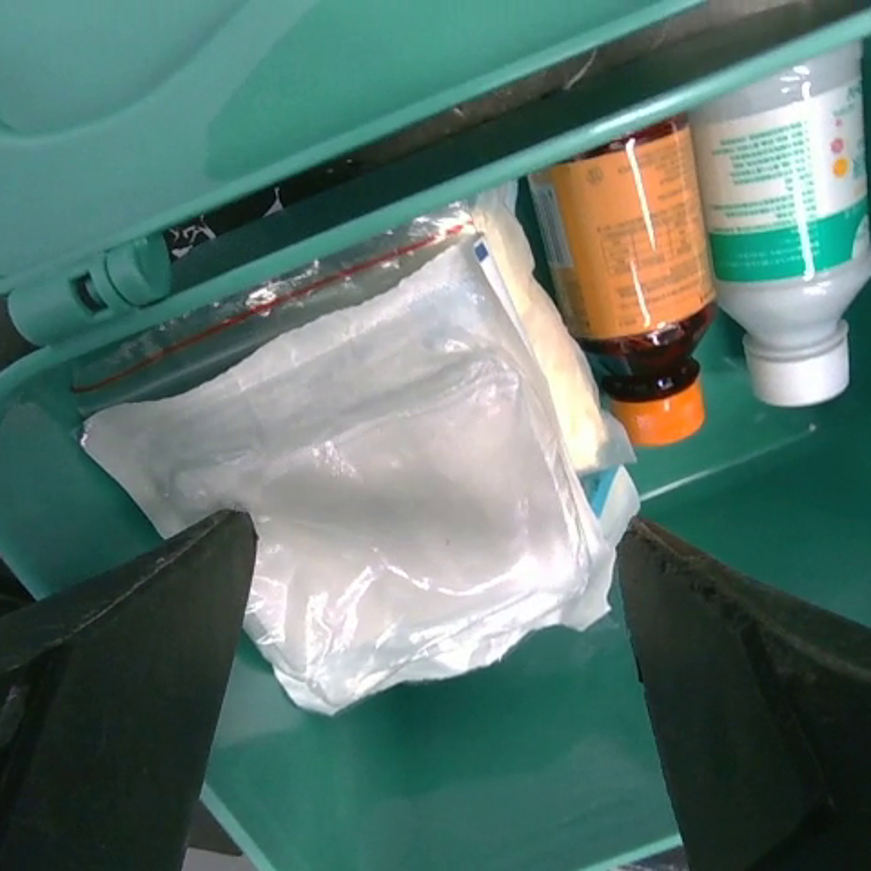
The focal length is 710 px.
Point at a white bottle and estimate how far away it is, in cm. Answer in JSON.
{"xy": [782, 140], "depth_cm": 17.7}
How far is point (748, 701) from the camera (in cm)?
8.6
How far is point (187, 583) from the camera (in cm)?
11.4
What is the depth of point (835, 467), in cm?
24.7
